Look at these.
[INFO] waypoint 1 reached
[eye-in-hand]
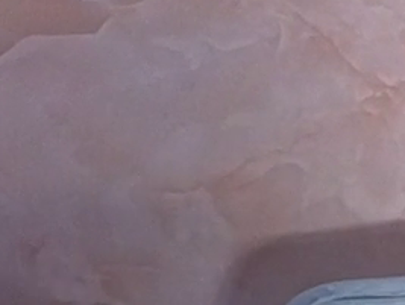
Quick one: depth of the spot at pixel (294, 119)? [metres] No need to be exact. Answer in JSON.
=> {"estimate_m": 0.12}
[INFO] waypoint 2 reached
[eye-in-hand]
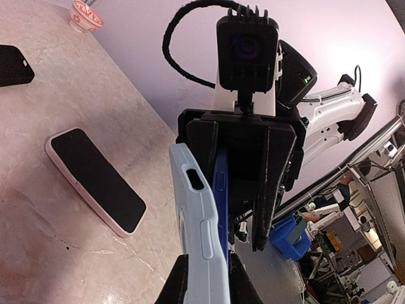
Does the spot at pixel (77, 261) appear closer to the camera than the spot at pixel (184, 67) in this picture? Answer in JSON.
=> {"estimate": true}
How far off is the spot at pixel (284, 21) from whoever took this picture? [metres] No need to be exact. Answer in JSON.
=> {"estimate_m": 0.58}
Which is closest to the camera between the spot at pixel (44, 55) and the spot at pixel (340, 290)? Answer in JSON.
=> {"estimate": "spot at pixel (44, 55)"}
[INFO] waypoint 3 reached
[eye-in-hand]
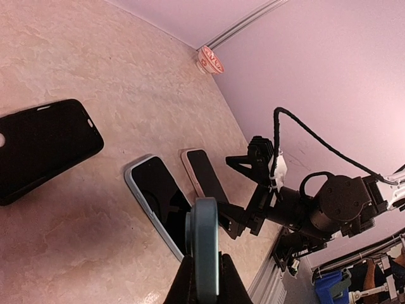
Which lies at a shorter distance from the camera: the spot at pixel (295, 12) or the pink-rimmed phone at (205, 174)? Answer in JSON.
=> {"estimate": "pink-rimmed phone at (205, 174)"}
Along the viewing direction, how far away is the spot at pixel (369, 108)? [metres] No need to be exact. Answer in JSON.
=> {"estimate_m": 0.62}
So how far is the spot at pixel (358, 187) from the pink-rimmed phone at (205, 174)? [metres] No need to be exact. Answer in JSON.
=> {"estimate_m": 0.26}
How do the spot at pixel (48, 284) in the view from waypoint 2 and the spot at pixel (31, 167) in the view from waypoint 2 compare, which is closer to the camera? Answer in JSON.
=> {"estimate": "spot at pixel (48, 284) in the view from waypoint 2"}
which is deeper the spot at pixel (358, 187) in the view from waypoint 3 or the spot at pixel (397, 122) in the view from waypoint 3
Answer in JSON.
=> {"estimate": "spot at pixel (397, 122) in the view from waypoint 3"}
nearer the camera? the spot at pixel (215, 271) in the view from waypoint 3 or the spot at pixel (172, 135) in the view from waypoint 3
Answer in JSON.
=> {"estimate": "spot at pixel (215, 271) in the view from waypoint 3"}
